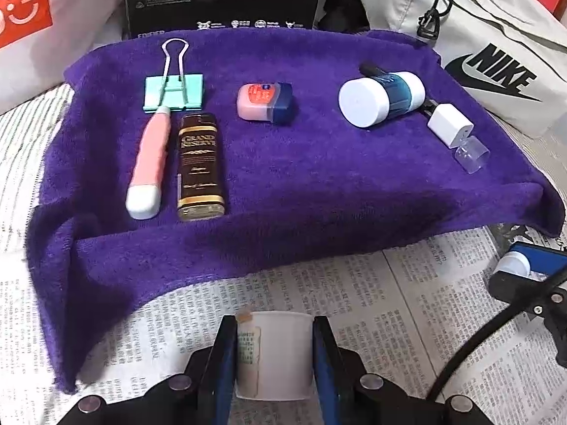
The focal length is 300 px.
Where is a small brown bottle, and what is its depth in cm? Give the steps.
Pixel: (200, 193)
Edge pixels: (179, 168), (219, 164)
Size in the image = √((219 − 179)² + (168 − 164)²) = 40 px
Real size ≈ 2.1 cm
Depth = focal length × real size / size in the image = 300 × 2.1 / 40 = 15.8 cm
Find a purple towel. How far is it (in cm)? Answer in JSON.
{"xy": [318, 187], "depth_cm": 16.9}
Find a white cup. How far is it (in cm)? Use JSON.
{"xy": [274, 340], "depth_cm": 10.0}
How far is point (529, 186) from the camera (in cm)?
16.0
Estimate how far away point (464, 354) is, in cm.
13.3
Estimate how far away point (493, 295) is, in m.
0.150
